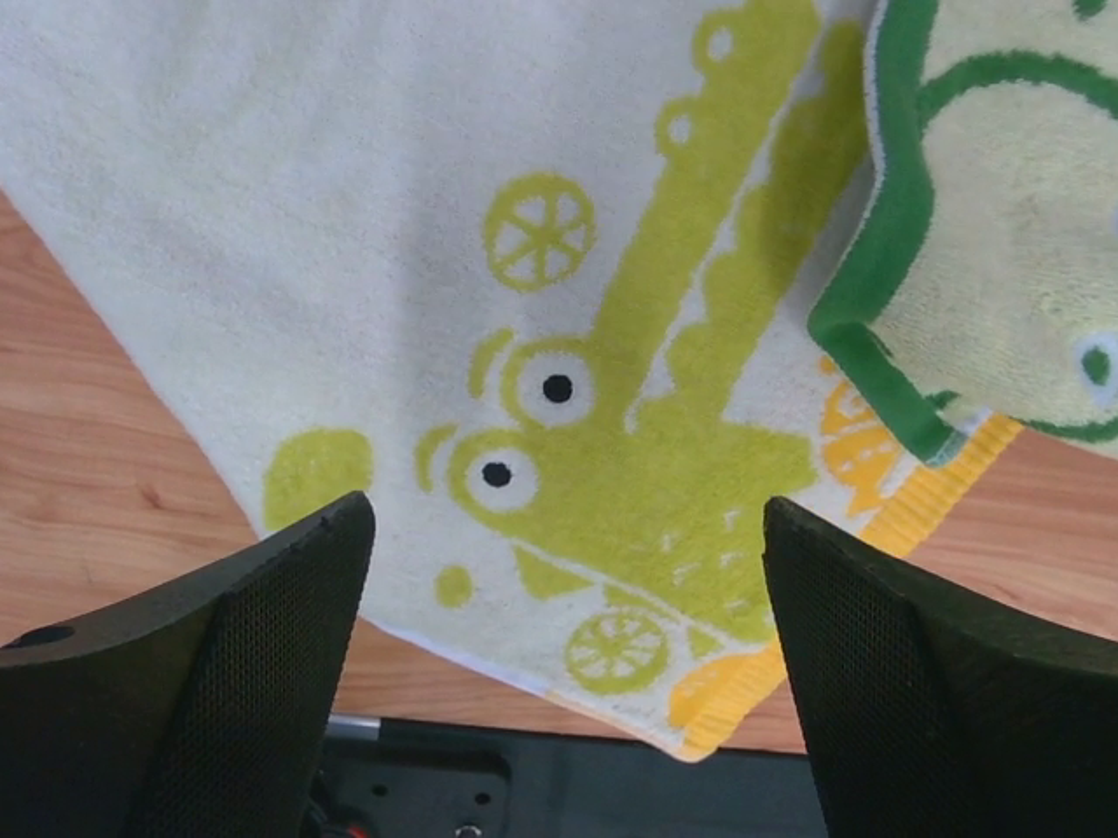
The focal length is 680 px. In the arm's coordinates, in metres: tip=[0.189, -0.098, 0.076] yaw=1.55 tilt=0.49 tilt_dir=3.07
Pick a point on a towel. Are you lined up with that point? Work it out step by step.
Towel: pixel (952, 226)
Spot straight below the gripper: (562, 409)
Error right in the picture ≈ 0.099 m
Error up in the picture ≈ 0.058 m
Picture right, in the arm's axes = (cos(yaw), sin(yaw)) = (cos(1.55), sin(1.55)) = (0.021, 1.000)
Picture up, in the arm's axes = (-sin(yaw), cos(yaw)) = (-1.000, 0.021)
Move = error right * picture right + error up * picture up = 0.099 * (0.021, 1.000) + 0.058 * (-1.000, 0.021) = (-0.056, 0.100) m
Goal = tip + move = (0.189, -0.098) + (-0.056, 0.100) = (0.133, 0.002) m
Distance to move = sqrt((-0.056)^2 + 0.100^2) = 0.115 m
Lined up (within 0.02 m)? 0.115 >= 0.02, so no
